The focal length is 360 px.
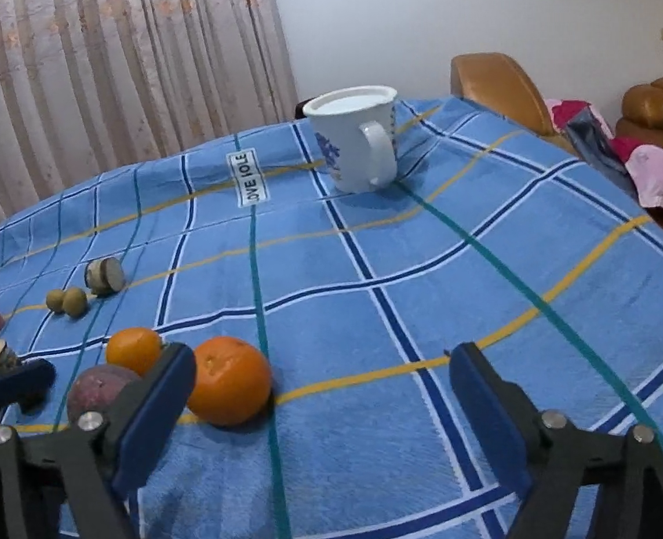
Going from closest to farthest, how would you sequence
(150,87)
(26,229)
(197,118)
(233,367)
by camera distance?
(233,367), (26,229), (150,87), (197,118)

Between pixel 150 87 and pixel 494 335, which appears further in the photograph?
pixel 150 87

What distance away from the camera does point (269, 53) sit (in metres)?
2.10

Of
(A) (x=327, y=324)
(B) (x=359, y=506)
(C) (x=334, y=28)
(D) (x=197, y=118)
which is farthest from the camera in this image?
(C) (x=334, y=28)

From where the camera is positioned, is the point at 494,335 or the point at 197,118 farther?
the point at 197,118

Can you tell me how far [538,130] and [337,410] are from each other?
1.12m

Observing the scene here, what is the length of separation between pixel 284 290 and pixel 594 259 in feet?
0.66

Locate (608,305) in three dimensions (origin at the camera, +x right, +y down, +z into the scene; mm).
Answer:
(140, 20, 138)

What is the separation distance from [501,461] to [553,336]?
0.11m

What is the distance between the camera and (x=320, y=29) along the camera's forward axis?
212.1 centimetres

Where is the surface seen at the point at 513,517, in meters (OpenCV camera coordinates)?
(0.070, 0.096, 0.099)

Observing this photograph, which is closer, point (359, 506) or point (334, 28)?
point (359, 506)

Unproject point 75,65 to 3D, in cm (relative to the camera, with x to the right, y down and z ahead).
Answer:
(-102.3, -80.4, 96.2)

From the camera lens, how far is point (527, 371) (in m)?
0.15

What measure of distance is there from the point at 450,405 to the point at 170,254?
28.6cm

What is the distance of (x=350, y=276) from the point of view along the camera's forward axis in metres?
0.25

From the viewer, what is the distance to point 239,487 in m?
0.13

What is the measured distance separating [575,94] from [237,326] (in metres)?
2.63

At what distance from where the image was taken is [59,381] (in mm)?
196

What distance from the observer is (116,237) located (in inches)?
15.16

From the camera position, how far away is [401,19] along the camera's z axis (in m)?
1.93

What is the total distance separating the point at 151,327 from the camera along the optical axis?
0.773 ft

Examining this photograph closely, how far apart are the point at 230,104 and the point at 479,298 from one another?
2105 millimetres
